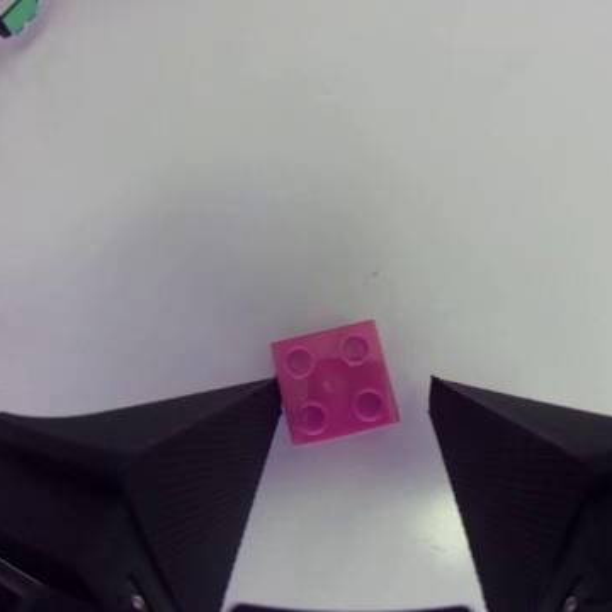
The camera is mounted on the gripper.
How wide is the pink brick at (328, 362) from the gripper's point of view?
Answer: I'd put it at 32 mm.
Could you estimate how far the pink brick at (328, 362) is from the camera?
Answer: That's 112 mm.
